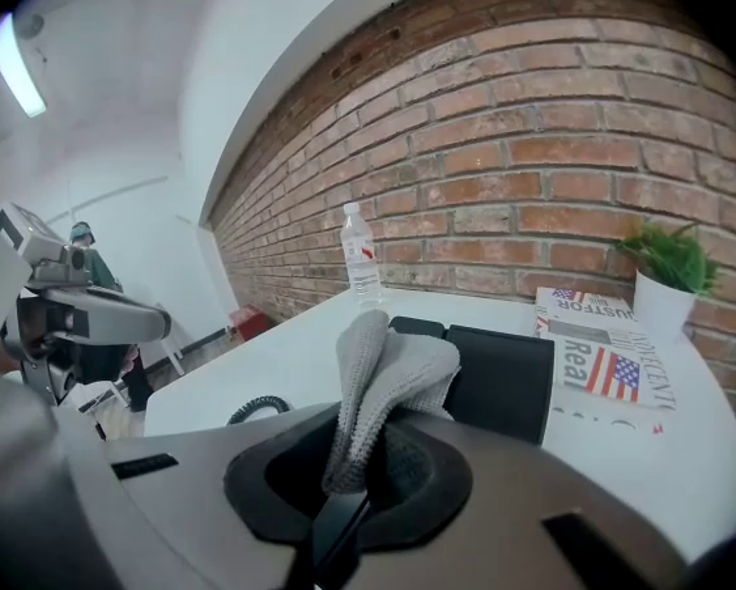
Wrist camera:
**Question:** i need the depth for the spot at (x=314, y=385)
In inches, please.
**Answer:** It's roughly 9.5 inches from the lens.

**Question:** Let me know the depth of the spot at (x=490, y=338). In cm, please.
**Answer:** I'd estimate 11.7 centimeters.

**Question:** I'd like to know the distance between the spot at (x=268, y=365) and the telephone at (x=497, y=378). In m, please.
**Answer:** ~0.317 meters

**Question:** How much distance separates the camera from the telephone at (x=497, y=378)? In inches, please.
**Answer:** Looks like 3.9 inches.

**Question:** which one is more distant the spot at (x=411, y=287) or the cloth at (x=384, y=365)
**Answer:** The more distant is the spot at (x=411, y=287).

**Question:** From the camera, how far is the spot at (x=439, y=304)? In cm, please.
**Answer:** 40.5 centimeters from the camera.

